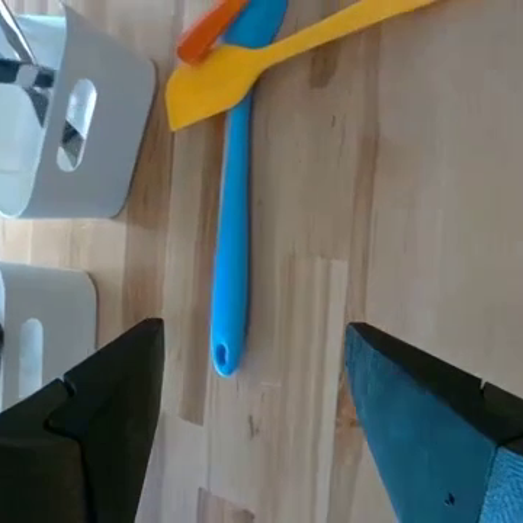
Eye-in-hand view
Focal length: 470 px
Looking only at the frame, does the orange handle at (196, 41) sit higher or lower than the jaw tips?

higher

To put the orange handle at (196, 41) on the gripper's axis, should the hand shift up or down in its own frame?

up

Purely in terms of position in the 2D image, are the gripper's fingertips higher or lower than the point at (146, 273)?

lower

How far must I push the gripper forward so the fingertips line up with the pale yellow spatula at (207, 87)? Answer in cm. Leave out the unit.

20.3

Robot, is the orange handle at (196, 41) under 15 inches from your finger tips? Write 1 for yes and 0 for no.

1

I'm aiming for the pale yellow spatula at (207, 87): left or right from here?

left

